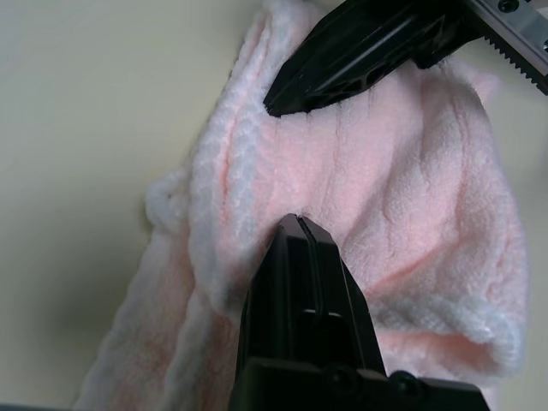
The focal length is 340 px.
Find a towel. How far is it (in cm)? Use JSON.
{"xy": [410, 215], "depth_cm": 14.0}
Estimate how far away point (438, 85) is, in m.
0.172
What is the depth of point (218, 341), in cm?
11.9
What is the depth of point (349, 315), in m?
0.088
